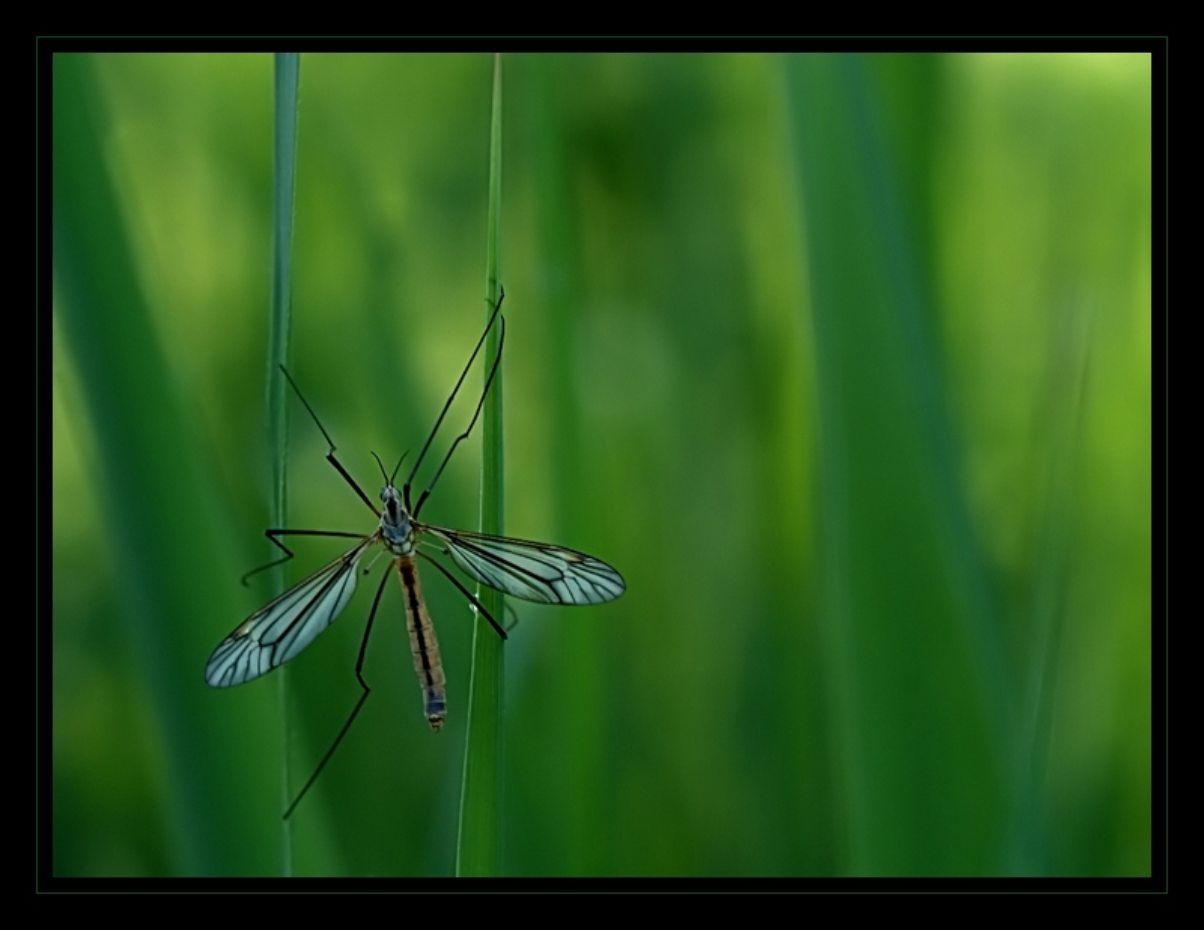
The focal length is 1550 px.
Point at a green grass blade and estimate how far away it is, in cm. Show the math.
Position in the image: (486, 640)
Edge pixels: (480, 875), (498, 56)
Apparent size = √((498 − 480)² + (875 − 56)²) = 819 px
Real size ≈ 5.8 cm
Distance = focal length × real size / apparent size = 1550 × 5.8 / 819 = 11.0 cm
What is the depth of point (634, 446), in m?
0.159
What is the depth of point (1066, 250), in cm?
16.1
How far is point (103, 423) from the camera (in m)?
0.120
